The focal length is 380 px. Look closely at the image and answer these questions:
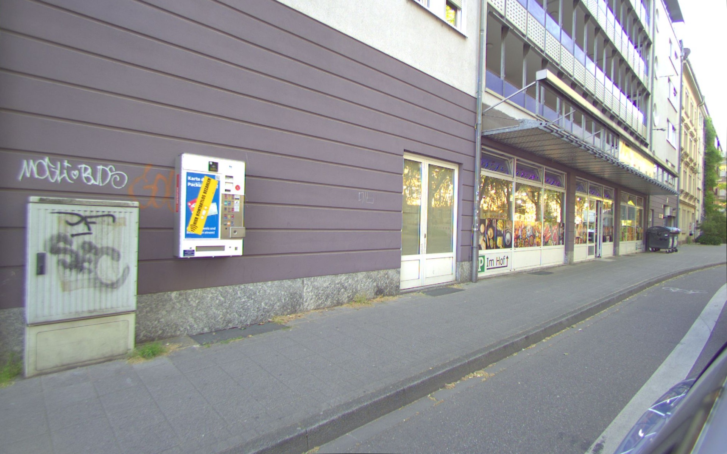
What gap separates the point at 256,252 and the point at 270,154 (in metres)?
1.19

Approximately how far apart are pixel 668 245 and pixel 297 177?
23.5m

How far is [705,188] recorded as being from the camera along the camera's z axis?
4229cm

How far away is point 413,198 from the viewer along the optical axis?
23.0 ft

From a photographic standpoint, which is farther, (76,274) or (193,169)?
(193,169)

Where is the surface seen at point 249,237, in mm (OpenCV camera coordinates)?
(-1329, 176, 4574)

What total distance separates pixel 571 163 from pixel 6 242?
13509mm

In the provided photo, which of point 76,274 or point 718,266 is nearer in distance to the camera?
point 76,274

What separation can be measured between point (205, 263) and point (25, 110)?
2027mm

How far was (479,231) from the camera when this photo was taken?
8.11 m

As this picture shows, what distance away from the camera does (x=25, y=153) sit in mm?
3167

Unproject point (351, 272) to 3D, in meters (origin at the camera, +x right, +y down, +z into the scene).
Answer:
(-0.10, 0.73, 5.79)

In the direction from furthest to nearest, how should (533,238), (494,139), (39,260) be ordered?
(533,238) > (494,139) > (39,260)

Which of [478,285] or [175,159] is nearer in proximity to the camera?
[175,159]

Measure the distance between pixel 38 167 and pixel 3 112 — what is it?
0.46 m

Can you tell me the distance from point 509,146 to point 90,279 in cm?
883

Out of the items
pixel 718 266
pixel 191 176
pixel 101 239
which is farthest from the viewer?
pixel 718 266

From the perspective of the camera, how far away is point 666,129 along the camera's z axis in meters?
24.6

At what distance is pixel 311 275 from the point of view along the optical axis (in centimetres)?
521

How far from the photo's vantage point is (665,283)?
10039 mm

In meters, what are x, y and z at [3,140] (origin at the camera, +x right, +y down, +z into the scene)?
(-2.89, -0.64, 3.06)

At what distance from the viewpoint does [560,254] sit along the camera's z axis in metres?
12.2

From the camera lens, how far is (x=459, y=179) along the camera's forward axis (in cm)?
796
